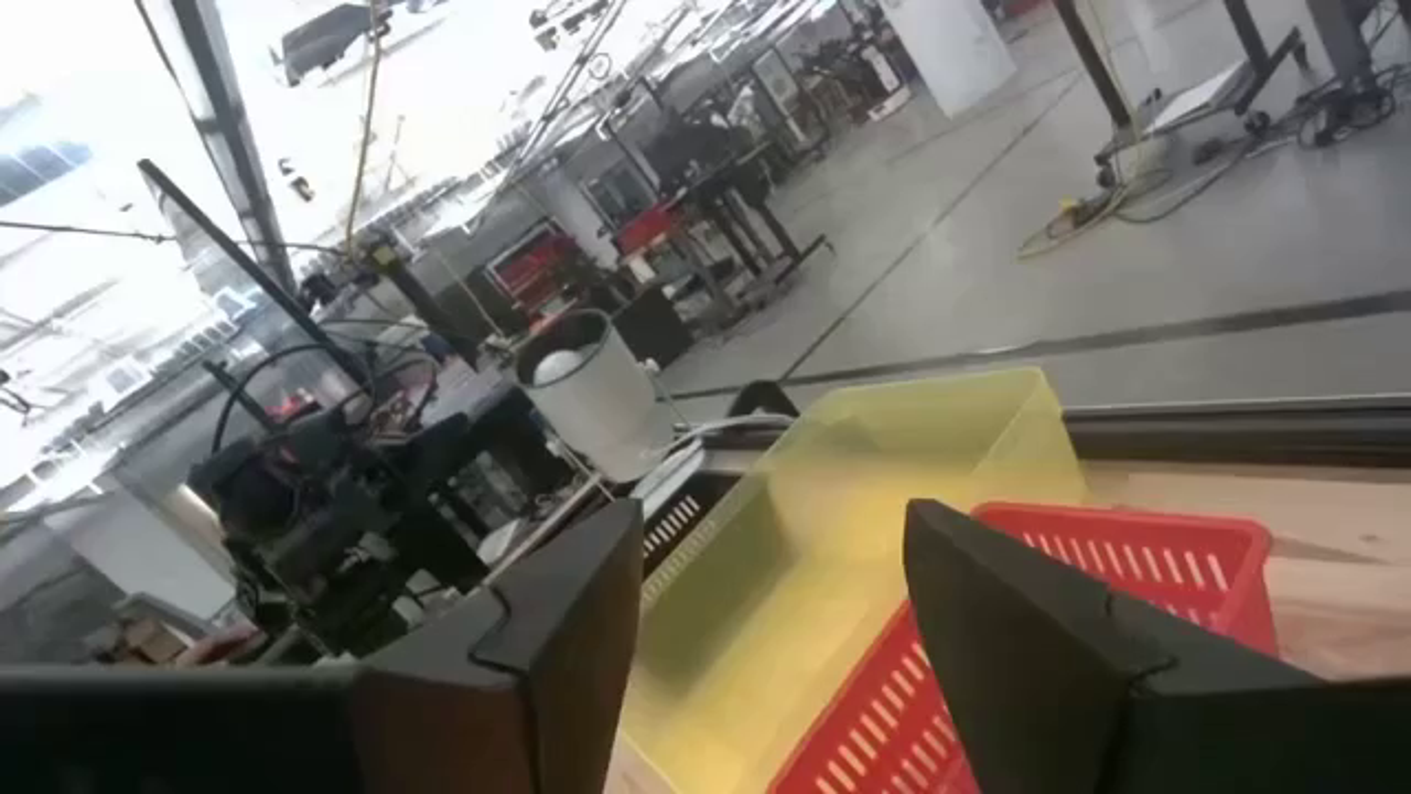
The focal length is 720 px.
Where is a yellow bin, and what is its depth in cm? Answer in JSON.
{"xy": [772, 596], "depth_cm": 46.2}
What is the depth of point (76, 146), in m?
2.686
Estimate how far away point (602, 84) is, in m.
3.574
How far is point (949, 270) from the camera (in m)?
3.435
